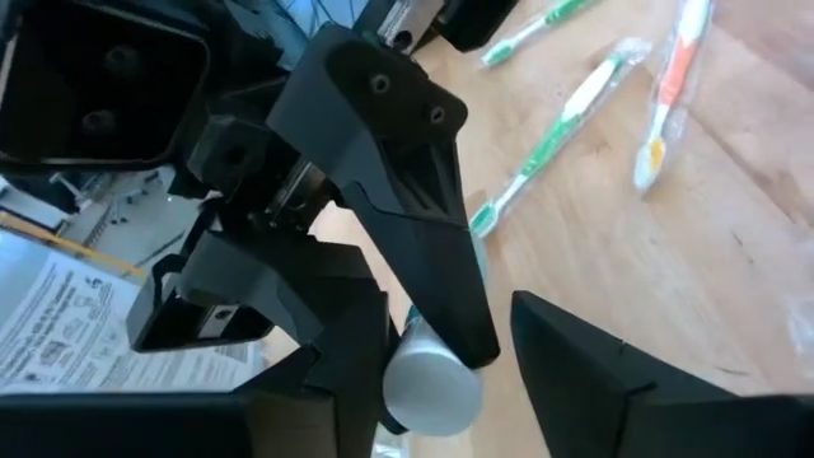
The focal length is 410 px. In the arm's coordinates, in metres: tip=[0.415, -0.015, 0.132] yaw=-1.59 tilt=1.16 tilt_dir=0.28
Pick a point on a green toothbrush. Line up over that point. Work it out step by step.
Green toothbrush: at (578, 107)
Going straight down, the gripper lands at: (448, 304)
Error right in the picture ≈ 0.053 m
Error up in the picture ≈ 0.212 m
Picture right, in the arm's axes = (cos(yaw), sin(yaw)) = (cos(-1.59), sin(-1.59)) = (-0.019, -1.000)
Picture up, in the arm's axes = (-sin(yaw), cos(yaw)) = (1.000, -0.019)
Move = error right × picture right + error up × picture up = 0.053 × (-0.019, -1.000) + 0.212 × (1.000, -0.019) = (0.211, -0.057) m
New position = tip + move = (0.415, -0.015) + (0.211, -0.057) = (0.626, -0.072) m
Distance to move = √(0.211² + (-0.057)²) = 0.219 m
Lined up already (within 0.02 m)? 0.219 ≥ 0.02, so no
